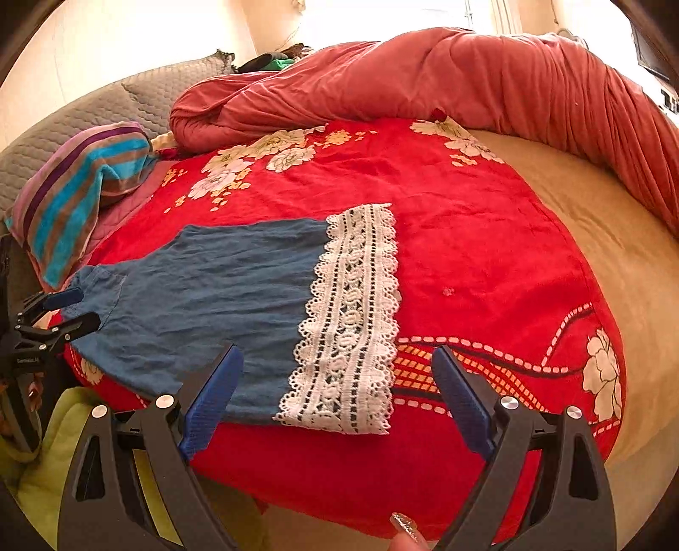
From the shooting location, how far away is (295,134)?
602 millimetres

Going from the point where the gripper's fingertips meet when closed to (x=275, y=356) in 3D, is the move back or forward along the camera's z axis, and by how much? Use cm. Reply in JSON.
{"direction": "forward", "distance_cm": 4.7}

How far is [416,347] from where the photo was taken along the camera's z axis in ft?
0.534

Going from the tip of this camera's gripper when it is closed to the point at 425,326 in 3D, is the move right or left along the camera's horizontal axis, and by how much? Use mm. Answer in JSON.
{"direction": "right", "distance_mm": 60}

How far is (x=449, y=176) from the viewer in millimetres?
314

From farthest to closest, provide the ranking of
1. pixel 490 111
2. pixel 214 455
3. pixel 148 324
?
pixel 490 111
pixel 148 324
pixel 214 455

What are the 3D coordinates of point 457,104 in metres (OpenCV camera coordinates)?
(0.289, -0.419, 0.475)

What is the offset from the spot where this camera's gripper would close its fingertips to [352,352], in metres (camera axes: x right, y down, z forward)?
(0.008, 0.008, 0.025)

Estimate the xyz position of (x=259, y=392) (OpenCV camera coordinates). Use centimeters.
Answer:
(-5.3, 7.8, 16.0)

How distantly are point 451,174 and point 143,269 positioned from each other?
0.457 metres

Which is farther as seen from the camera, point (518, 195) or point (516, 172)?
point (516, 172)

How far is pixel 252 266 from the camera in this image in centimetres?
25.2

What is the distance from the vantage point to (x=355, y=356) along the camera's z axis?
0.151 meters

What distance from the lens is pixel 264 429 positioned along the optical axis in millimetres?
150

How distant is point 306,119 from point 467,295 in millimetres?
636

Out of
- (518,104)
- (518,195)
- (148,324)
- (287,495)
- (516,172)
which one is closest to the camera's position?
(287,495)

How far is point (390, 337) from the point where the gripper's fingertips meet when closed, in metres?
0.045

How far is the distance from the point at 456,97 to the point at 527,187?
368mm

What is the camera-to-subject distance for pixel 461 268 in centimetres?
19.6

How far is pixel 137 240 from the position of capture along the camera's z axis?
42.1cm

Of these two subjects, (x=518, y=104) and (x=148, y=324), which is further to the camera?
(x=518, y=104)

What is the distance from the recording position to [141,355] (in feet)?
0.648

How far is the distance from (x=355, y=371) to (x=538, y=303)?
14.6 cm

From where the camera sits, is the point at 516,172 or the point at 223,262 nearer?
the point at 223,262

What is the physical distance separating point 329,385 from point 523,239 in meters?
0.219

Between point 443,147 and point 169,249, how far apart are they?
47.7 cm

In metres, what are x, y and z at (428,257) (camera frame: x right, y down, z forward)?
(0.079, -0.018, 0.216)
